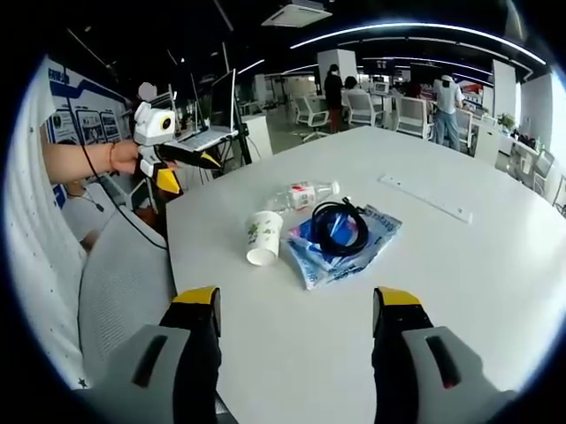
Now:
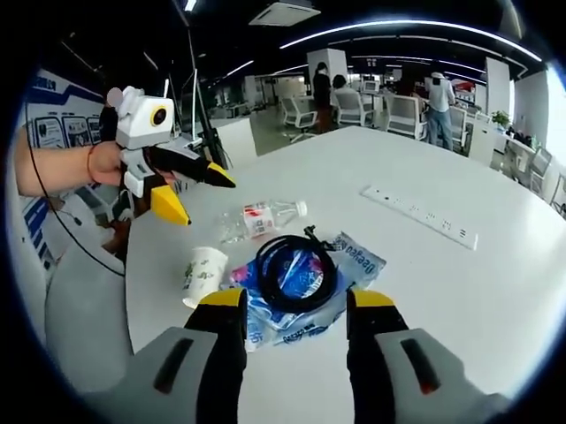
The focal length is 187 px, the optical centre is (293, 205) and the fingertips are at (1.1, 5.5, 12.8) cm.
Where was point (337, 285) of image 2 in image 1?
[368, 239]
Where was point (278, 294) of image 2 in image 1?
[328, 243]
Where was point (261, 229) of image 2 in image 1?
[305, 201]
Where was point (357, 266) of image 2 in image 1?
[381, 227]
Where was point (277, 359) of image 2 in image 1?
[329, 293]
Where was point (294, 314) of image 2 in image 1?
[340, 258]
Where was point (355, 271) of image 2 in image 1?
[380, 230]
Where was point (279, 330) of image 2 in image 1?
[331, 270]
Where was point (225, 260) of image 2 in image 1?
[282, 222]
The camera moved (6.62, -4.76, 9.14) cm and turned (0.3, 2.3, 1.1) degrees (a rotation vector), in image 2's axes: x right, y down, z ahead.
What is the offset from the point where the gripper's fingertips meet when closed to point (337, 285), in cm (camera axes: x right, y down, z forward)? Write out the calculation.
Match in image 1: (368, 239)
Lens distortion: too large to triangulate
Depth: about 23.1 cm
Right of the camera: about 5.9 cm
Down from the camera: about 10.8 cm
From the fingertips = (right, down, depth) - fingertips = (5.9, 10.8, 23.1) - (1.1, 5.5, 12.8) = (4.8, 5.3, 10.3) cm
Between the fingers? no
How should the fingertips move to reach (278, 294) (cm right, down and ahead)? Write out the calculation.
Match in image 1: (328, 243)
Lens distortion: too large to triangulate
Depth: about 20.6 cm
Right of the camera: about -1.9 cm
Down from the camera: about 10.7 cm
From the fingertips = (right, down, depth) - fingertips = (-1.9, 10.7, 20.6) - (1.1, 5.5, 12.8) = (-3.0, 5.2, 7.8) cm
Between the fingers? no
